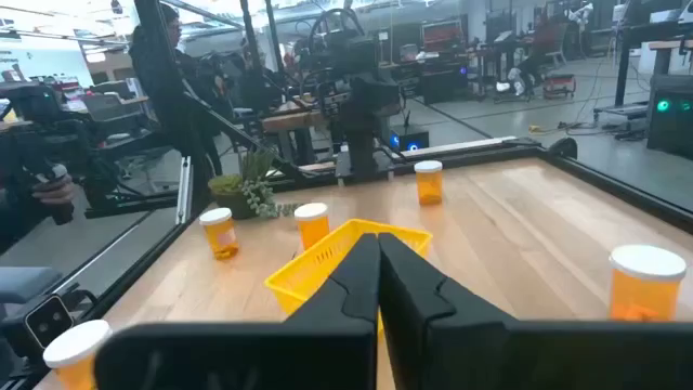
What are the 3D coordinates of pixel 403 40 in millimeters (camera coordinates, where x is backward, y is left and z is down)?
(-4439, -705, -1973)

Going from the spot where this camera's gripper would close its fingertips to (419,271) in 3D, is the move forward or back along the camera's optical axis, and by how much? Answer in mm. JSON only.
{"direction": "back", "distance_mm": 32}

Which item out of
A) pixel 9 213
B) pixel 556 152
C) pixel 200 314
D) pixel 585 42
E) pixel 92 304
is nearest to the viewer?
pixel 200 314

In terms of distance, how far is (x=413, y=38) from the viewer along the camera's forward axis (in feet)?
14.528

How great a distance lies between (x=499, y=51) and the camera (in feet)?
14.521

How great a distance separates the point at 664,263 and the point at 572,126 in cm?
420.7

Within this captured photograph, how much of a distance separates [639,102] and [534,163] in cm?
407.3

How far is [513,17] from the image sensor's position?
4.299 m

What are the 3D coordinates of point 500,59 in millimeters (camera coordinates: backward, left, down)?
(-4448, -1948, -1748)

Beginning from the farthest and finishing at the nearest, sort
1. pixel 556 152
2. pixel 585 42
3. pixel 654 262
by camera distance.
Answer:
pixel 585 42 → pixel 556 152 → pixel 654 262

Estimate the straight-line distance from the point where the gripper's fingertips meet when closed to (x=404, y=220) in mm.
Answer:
450

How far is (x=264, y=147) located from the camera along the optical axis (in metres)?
0.710

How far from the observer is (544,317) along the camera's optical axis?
328mm

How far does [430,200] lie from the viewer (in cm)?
59.7

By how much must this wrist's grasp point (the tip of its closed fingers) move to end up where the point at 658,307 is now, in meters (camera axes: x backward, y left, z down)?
(-0.163, -0.233, 0.068)

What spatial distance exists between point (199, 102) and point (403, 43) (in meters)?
4.241

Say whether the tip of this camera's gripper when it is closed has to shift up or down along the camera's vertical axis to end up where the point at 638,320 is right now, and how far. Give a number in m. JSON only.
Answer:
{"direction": "down", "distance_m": 0.082}

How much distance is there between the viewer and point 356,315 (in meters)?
0.059

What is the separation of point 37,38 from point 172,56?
3.578m

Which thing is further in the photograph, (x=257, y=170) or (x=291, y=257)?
(x=257, y=170)

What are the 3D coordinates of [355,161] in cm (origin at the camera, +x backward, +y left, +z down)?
(-74.1, -1.7, -7.3)

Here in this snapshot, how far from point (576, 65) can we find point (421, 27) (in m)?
1.927

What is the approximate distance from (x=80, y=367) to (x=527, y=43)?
5.178 metres

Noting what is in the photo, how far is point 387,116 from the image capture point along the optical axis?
58.7 cm

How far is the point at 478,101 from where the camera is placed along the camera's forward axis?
4.658m

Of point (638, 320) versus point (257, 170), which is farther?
point (257, 170)

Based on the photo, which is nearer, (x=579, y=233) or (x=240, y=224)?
(x=579, y=233)
